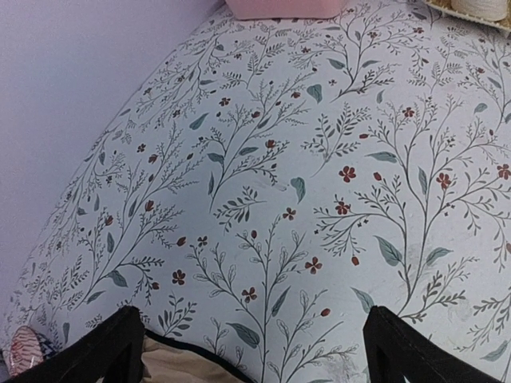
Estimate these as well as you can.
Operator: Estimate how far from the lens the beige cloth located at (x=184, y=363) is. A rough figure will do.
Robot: 20 centimeters
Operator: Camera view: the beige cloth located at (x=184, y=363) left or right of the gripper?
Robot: left
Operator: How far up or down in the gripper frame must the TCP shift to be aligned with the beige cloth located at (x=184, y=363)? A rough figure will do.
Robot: down: 14 centimeters
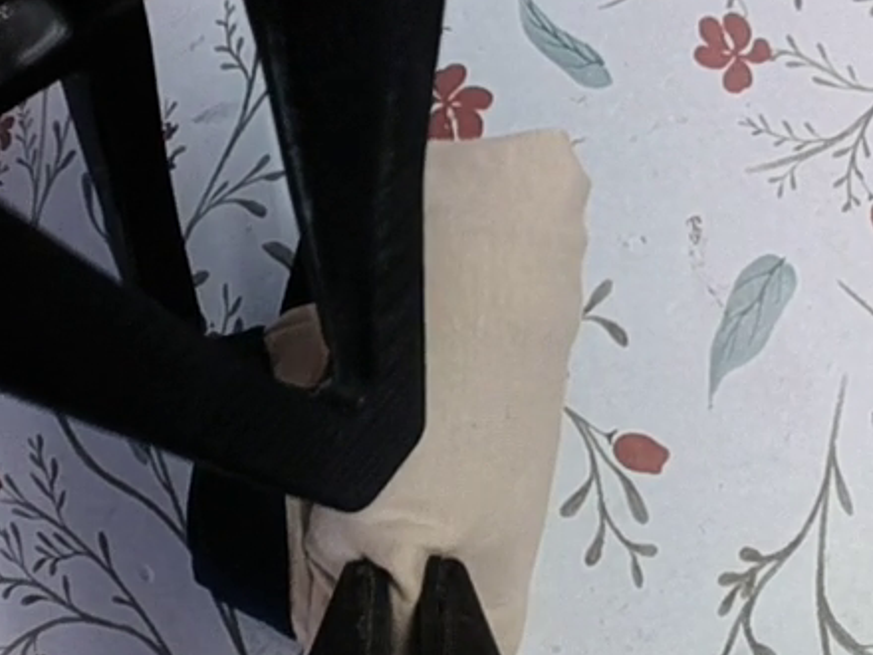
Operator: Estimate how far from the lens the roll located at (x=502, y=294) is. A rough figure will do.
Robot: 9 centimeters
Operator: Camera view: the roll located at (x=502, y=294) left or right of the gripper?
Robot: right
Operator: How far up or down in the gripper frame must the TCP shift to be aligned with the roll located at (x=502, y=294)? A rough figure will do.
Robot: up: 4 centimeters
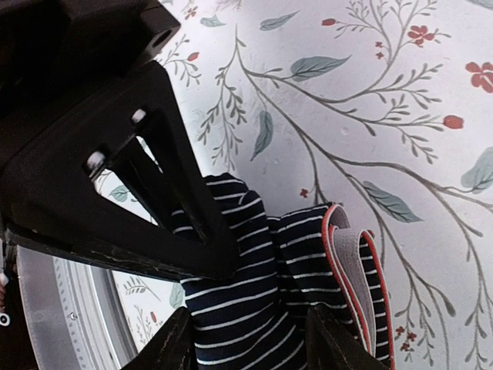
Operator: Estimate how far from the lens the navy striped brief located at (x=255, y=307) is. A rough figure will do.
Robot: 9 centimeters
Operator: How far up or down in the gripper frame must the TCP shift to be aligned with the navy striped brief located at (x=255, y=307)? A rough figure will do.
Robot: up: 1 centimeter
